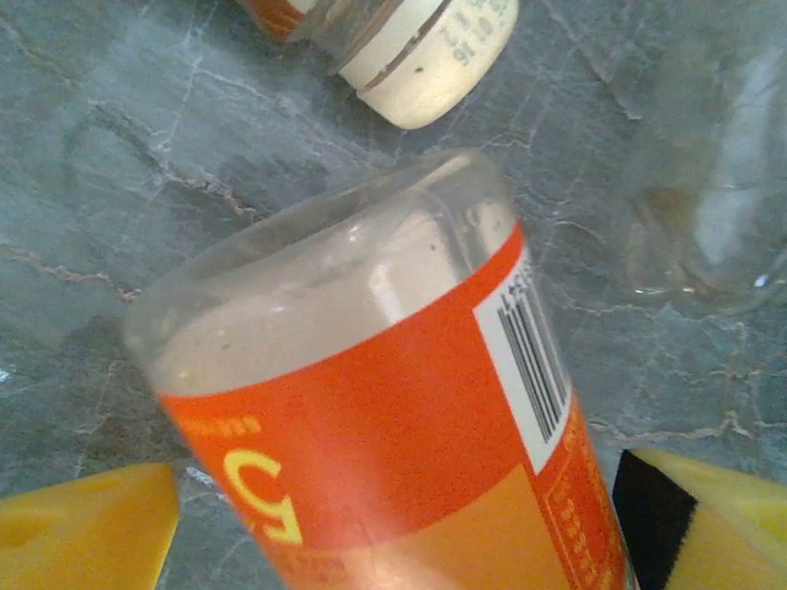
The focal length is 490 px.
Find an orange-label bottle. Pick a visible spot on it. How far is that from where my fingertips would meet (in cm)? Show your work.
Where the fingertips would meet: at (393, 475), depth ≈ 9.4 cm
Orange-label bottle: at (419, 460), depth ≈ 5.4 cm
Forward = object depth - fingertip depth = 5.4 - 9.4 = -4.0 cm
Right of the fingertips ≈ 0.2 cm
Down from the fingertips ≈ -1.6 cm
Distance = √(forward² + right² + down²) = √((-4.0)² + 0.2² + (-1.6)²) = 4.3 cm
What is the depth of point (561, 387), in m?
0.067
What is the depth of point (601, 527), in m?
0.071
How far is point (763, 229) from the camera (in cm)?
13.6
